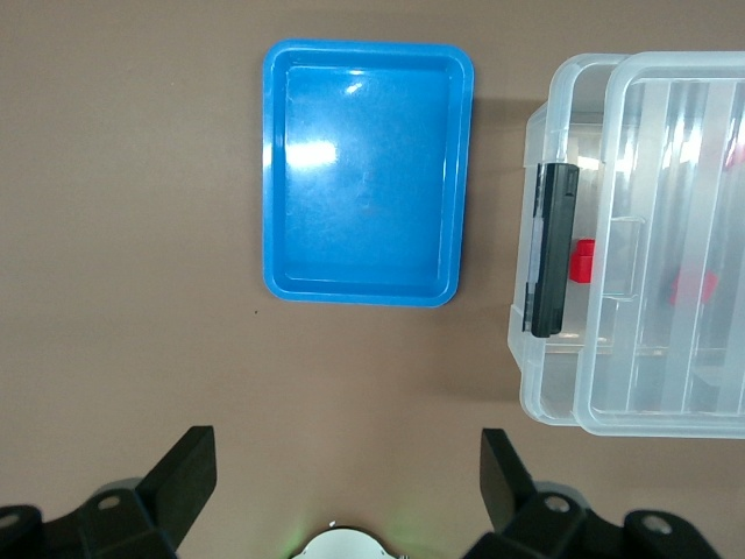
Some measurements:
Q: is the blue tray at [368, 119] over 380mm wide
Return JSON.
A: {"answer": false}
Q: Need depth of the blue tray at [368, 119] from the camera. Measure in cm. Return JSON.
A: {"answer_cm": 59.2}
